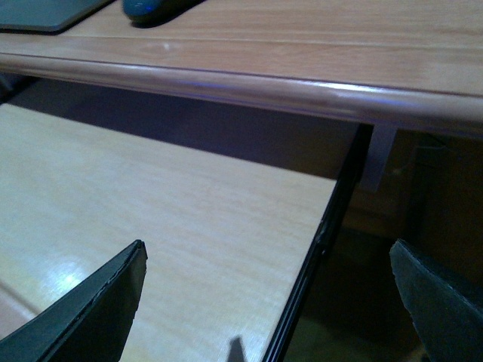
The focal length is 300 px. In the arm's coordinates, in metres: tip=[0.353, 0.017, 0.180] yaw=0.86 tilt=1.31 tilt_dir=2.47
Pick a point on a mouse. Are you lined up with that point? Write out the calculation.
Mouse: at (146, 13)
Going straight down, the gripper lands at: (277, 341)
Offset right in the image ≈ -0.103 m
Offset up in the image ≈ 0.270 m
Image right, in the arm's axes = (cos(yaw), sin(yaw)) = (cos(0.86), sin(0.86)) = (0.652, 0.758)
Image up, in the arm's axes = (-sin(yaw), cos(yaw)) = (-0.758, 0.652)
Move = offset right × image right + offset up × image up = -0.103 × (0.652, 0.758) + 0.270 × (-0.758, 0.652) = (-0.272, 0.098) m
Goal = tip + move = (0.353, 0.017) + (-0.272, 0.098) = (0.081, 0.115) m
Distance to move = √((-0.272)² + 0.098²) = 0.289 m
Lined up (within 0.02 m)? 0.289 ≥ 0.02, so no
